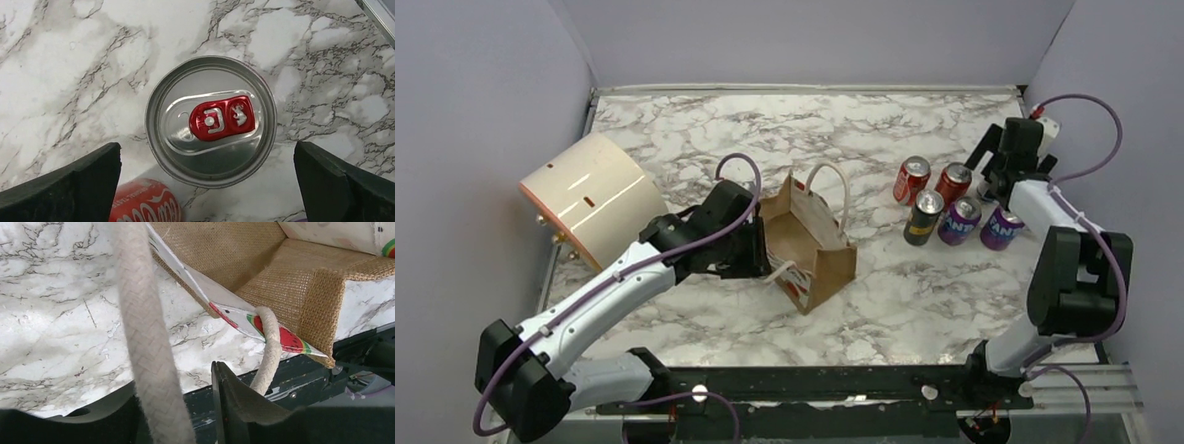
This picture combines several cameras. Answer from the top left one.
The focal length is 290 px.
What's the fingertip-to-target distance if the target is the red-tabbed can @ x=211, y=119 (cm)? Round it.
4 cm.

